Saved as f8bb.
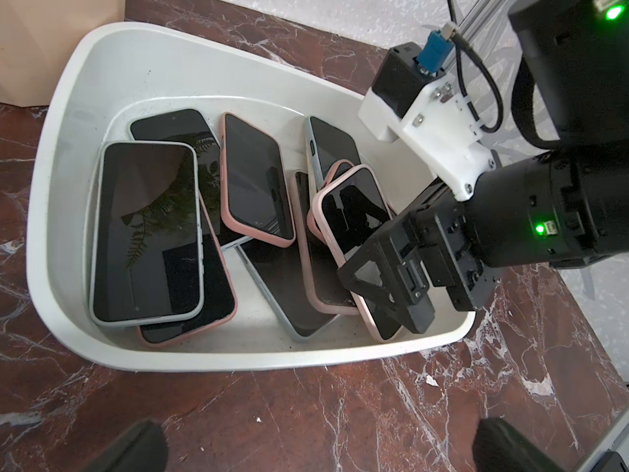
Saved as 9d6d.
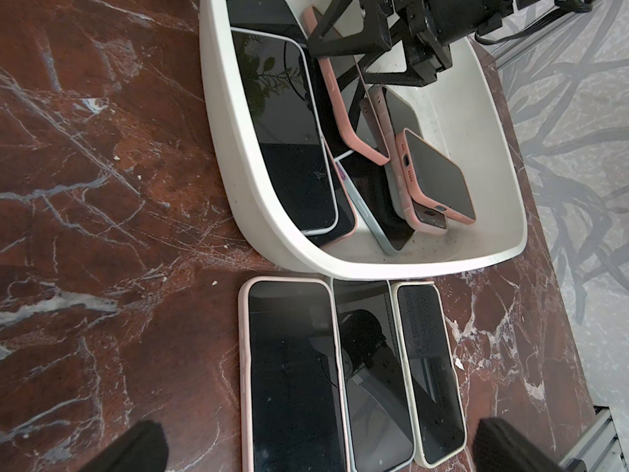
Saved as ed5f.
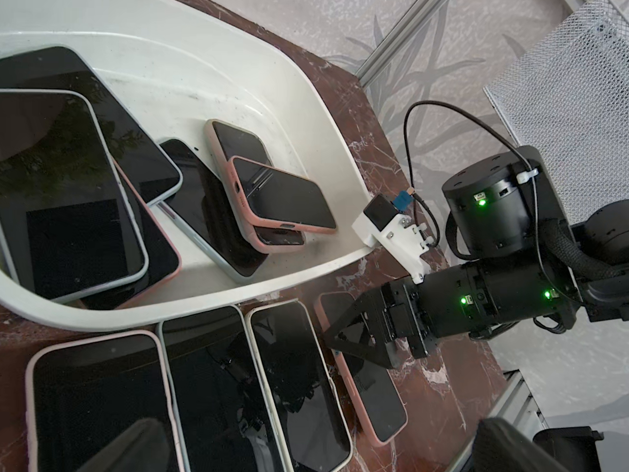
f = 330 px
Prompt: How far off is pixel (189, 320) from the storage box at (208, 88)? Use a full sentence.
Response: The direct distance between the storage box at (208, 88) and pixel (189, 320) works out to 27.7 cm.

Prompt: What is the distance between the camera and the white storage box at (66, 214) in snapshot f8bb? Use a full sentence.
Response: The estimated depth of the white storage box at (66, 214) in snapshot f8bb from the camera is 21.7 cm.

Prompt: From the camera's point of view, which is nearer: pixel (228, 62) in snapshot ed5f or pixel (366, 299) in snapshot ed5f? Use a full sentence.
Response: Of pixel (228, 62) in snapshot ed5f and pixel (366, 299) in snapshot ed5f, the camera is closer to pixel (366, 299) in snapshot ed5f.

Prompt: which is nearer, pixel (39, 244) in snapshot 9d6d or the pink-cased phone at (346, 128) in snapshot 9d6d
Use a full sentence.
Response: The nearer to the camera, of pixel (39, 244) in snapshot 9d6d and the pink-cased phone at (346, 128) in snapshot 9d6d, is pixel (39, 244) in snapshot 9d6d.

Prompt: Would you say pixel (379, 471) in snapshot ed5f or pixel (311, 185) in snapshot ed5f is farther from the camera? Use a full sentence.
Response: Checking pixel (379, 471) in snapshot ed5f against pixel (311, 185) in snapshot ed5f, the farther from the camera turns out to be pixel (311, 185) in snapshot ed5f.

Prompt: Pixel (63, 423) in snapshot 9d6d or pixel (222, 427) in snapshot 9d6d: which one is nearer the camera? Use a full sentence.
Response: Of pixel (222, 427) in snapshot 9d6d and pixel (63, 423) in snapshot 9d6d, the one nearer the lens is pixel (63, 423) in snapshot 9d6d.

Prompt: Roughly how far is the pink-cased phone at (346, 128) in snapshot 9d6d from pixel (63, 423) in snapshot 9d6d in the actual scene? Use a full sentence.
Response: Taking depth into account, the pink-cased phone at (346, 128) in snapshot 9d6d and pixel (63, 423) in snapshot 9d6d are 24.8 cm apart.

